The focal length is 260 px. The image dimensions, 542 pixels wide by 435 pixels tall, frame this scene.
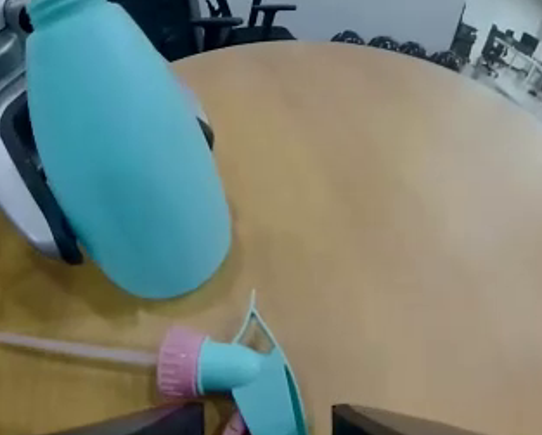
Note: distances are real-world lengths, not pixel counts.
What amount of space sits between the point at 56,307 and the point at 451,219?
337mm

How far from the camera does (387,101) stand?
0.351m

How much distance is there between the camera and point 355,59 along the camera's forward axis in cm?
44.2

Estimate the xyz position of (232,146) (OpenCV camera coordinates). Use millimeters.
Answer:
(-37, -71, 259)

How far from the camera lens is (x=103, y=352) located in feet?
0.421

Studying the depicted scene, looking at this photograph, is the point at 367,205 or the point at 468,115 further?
the point at 468,115

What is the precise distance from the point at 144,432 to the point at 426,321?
177 mm

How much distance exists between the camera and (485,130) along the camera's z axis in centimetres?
35.3

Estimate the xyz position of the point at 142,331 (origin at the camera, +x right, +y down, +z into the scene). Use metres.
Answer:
(-0.080, 0.068, 0.139)

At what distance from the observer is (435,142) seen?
0.302 metres

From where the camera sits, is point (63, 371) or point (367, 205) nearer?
point (63, 371)

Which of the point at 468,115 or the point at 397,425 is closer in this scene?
the point at 397,425

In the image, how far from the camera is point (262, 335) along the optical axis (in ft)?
0.458

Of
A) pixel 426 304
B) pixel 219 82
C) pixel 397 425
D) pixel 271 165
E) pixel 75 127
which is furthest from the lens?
pixel 219 82

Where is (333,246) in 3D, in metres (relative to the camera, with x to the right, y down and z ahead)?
(0.046, 0.021, 0.190)

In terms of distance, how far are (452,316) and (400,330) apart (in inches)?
1.92

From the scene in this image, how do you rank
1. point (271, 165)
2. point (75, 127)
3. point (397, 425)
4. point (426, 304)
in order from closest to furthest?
point (397, 425) < point (75, 127) < point (426, 304) < point (271, 165)

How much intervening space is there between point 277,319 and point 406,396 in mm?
91

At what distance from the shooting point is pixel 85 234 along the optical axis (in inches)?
4.42

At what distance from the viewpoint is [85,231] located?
11.1cm

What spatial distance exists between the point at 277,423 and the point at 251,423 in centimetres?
1.3

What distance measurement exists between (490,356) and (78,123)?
27.1cm

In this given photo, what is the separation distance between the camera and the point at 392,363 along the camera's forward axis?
13.3 centimetres
